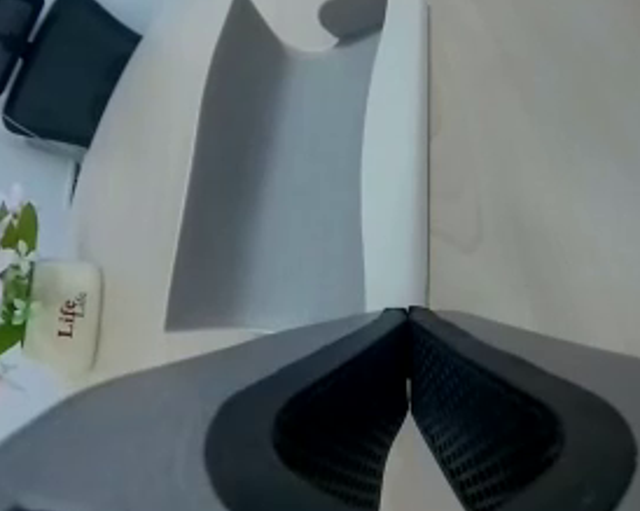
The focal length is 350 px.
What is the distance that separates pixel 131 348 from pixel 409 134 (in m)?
0.299

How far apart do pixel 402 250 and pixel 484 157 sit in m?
0.046

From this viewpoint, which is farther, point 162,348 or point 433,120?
point 162,348

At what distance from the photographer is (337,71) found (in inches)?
6.63

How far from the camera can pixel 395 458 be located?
5.10 inches

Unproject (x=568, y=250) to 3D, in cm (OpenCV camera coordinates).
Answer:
(7.4, 0.3, 9.3)

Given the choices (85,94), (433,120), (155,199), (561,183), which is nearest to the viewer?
(561,183)

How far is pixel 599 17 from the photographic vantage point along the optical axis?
0.081 m

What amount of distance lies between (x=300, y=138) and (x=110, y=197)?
386 millimetres

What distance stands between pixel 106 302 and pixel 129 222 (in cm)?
9.0

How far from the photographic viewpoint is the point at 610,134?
0.082 metres

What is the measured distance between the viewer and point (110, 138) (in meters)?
0.550

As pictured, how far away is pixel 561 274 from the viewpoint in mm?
94

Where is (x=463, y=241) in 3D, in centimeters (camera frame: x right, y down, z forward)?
(4.9, -0.3, 11.8)

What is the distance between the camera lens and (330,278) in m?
0.160

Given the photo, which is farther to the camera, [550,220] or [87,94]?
[87,94]

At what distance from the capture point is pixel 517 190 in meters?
0.105

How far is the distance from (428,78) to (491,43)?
3.1cm

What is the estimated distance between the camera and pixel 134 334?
311 mm

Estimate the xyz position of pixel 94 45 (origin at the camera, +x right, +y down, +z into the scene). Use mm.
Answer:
(-778, -616, 960)

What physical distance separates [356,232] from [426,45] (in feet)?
0.288

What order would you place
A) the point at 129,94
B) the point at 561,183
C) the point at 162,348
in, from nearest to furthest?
the point at 561,183
the point at 162,348
the point at 129,94
